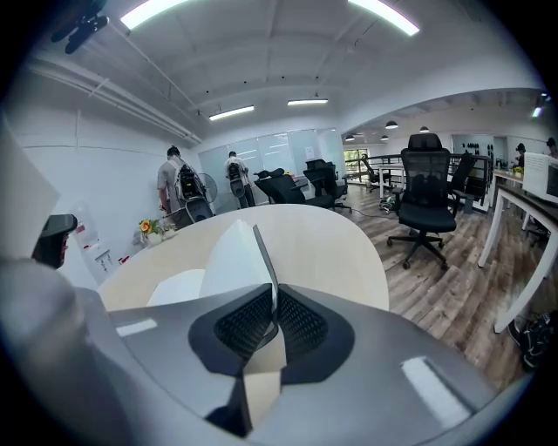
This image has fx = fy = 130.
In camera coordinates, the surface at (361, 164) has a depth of 14.6 ft.
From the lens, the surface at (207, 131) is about 12.0 ft away.
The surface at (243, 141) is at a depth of 13.2 ft.
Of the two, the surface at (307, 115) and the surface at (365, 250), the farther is the surface at (307, 115).
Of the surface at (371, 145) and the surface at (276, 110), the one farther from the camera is the surface at (371, 145).
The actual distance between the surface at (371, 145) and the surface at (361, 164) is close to 4.7 ft.
